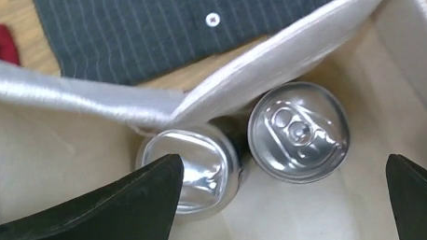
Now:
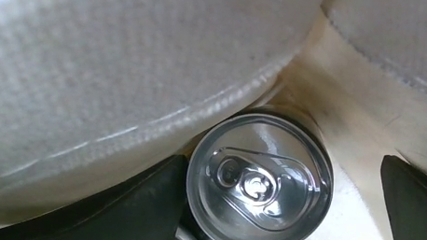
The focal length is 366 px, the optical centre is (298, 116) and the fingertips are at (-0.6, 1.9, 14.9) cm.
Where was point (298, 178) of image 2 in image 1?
[329, 135]
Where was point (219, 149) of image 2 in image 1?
[281, 101]
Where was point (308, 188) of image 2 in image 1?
[333, 143]
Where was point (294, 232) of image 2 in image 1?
[314, 171]
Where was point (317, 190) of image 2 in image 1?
[338, 146]
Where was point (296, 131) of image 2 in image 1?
[334, 101]
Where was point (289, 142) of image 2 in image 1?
[328, 108]
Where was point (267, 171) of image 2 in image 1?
[309, 124]
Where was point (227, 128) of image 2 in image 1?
[291, 88]
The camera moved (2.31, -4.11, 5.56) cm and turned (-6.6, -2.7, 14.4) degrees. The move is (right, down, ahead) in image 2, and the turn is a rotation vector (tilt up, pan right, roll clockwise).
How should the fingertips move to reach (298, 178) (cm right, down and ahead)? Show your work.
Match in image 1: (329, 135)
Lens distortion: small
Corrected for the turn = (329, 135) rotated by (6.6, 2.7, -14.4) degrees = (345, 83)
Disparity in y = 83 - 178 = -95 px
Pixels from centre = 83 - 116 = -33 px
Depth = (focal length * move down - pixels from centre * move ahead) / disparity = (366 * (-4.11) - (-33) * 5.56) / (-95) = (-1504.26 - (-183.48)) / (-95) = -1320.78 / (-95) = 13.9 cm
Right of the camera = (x - centre x) * depth / focal length = (298 - 298) * 13.9 / 366 = 0.0 cm
Down from the camera = (y - centre y) * depth / focal length = (178 - 116) * 13.9 / 366 = 2.4 cm
Offset = (right, down, depth) - fingertips = (0.0, 2.4, 13.9) - (-0.6, 1.9, 14.9) = (0.6, 0.5, -1.0) cm
Between the fingers? yes
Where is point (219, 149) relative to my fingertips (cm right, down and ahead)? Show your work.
Match in image 1: (281, 101)
Lens distortion: small
Corrected for the turn = (281, 101) rotated by (6.6, 2.7, -14.4) degrees = (289, 61)
Disparity in y = 61 - 149 = -88 px
Pixels from centre = 61 - 116 = -55 px
Depth = (focal length * move down - pixels from centre * move ahead) / disparity = (366 * (-4.11) - (-55) * 5.56) / (-88) = (-1504.26 - (-305.8)) / (-88) = -1198.46 / (-88) = 13.6 cm
Right of the camera = (x - centre x) * depth / focal length = (219 - 298) * 13.6 / 366 = -2.9 cm
Down from the camera = (y - centre y) * depth / focal length = (149 - 116) * 13.6 / 366 = 1.2 cm
Offset = (right, down, depth) - fingertips = (-2.9, 1.2, 13.6) - (-0.6, 1.9, 14.9) = (-2.3, -0.7, -1.3) cm
Between the fingers? maybe
